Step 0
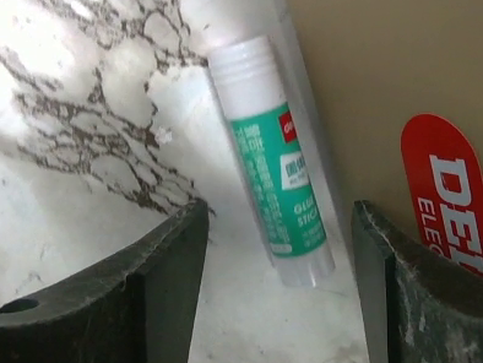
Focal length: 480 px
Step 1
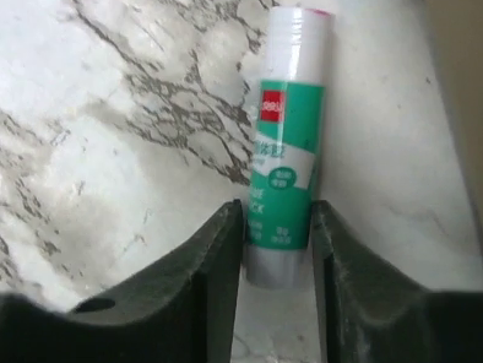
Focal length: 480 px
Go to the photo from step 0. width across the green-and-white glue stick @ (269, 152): 19 millimeters
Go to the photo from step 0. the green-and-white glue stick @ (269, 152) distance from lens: 144 millimeters
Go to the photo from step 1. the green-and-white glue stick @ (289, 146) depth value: 140 millimeters
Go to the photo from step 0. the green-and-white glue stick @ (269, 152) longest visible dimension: 80 millimeters
